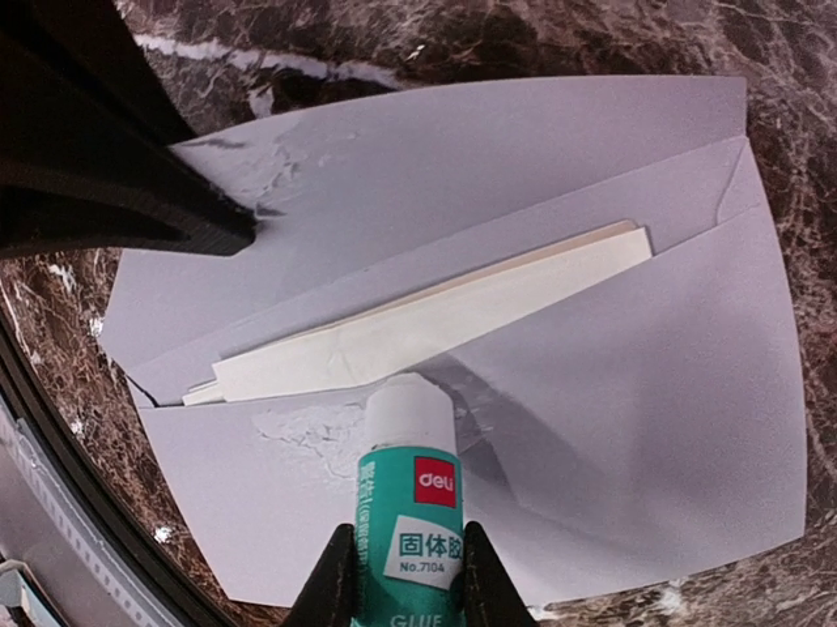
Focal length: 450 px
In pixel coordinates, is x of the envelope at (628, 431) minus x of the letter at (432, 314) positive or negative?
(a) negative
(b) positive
(b)
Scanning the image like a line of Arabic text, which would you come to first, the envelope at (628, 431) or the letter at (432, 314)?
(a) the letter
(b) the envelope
(b)
